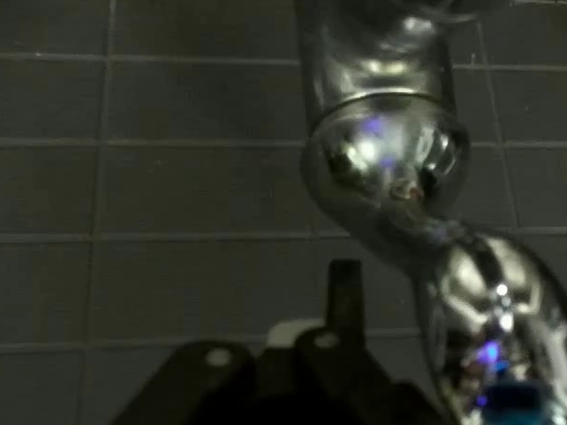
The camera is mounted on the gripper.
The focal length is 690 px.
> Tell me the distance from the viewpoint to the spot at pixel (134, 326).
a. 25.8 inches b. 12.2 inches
b. 12.2 inches
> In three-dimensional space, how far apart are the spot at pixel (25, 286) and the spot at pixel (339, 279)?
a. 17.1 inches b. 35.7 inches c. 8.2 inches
c. 8.2 inches
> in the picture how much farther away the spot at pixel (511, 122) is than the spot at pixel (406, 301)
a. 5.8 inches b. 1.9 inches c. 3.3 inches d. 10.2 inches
b. 1.9 inches
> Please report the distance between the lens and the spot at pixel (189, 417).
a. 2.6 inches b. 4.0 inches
b. 4.0 inches
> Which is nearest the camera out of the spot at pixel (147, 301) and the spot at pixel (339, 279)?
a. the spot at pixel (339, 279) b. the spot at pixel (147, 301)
a. the spot at pixel (339, 279)
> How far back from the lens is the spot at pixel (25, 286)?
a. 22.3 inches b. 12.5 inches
b. 12.5 inches
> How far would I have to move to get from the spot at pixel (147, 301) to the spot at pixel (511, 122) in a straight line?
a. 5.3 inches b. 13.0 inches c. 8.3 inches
c. 8.3 inches
